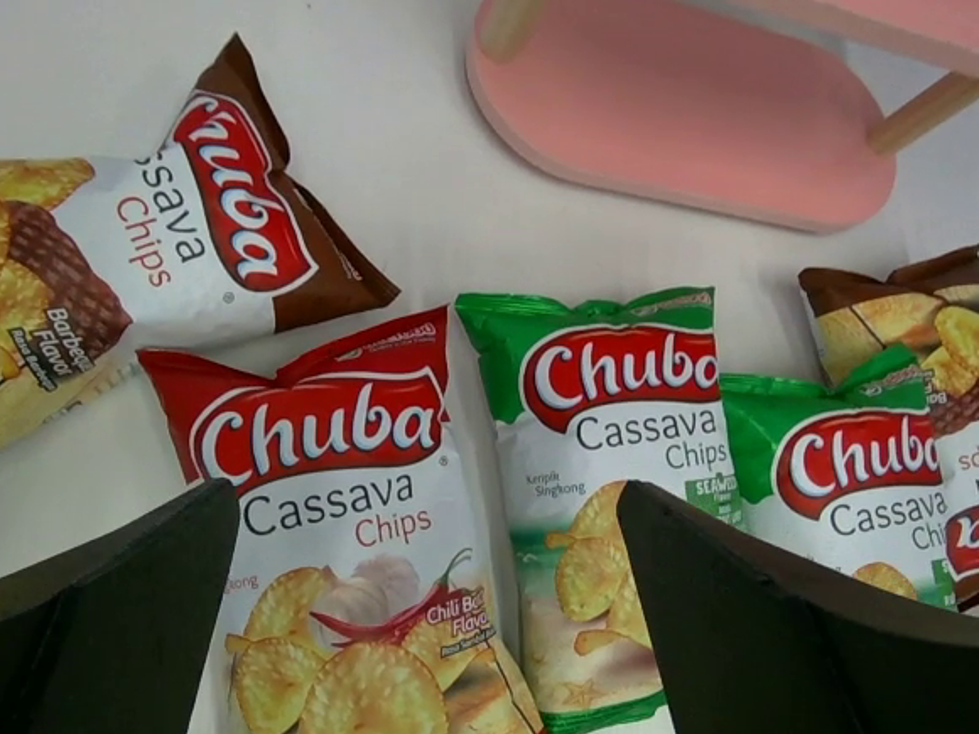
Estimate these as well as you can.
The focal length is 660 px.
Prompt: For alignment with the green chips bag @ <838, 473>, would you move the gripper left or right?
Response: Right.

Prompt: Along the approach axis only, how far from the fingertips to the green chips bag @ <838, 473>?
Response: 14.9 cm.

